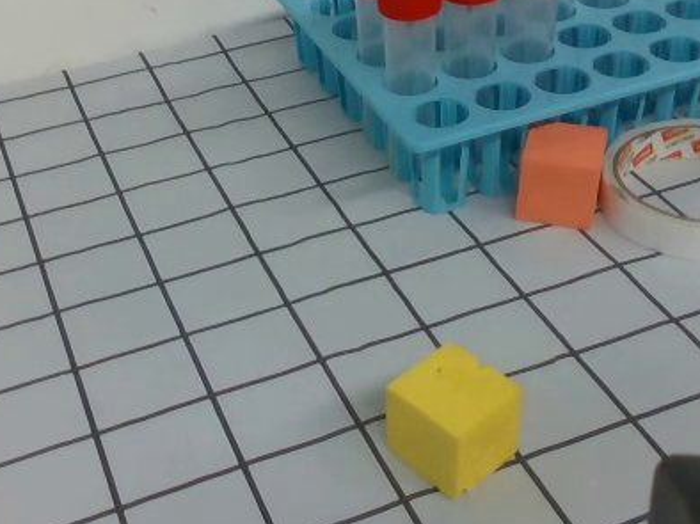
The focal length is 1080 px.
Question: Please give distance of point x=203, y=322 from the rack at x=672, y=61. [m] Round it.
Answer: ~0.28 metres

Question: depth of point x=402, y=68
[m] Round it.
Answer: ~0.52 metres

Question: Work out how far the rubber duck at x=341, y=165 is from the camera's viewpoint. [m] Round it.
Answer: This image doesn't seem to have a rubber duck in it.

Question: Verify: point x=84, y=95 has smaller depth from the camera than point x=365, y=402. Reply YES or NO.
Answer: NO

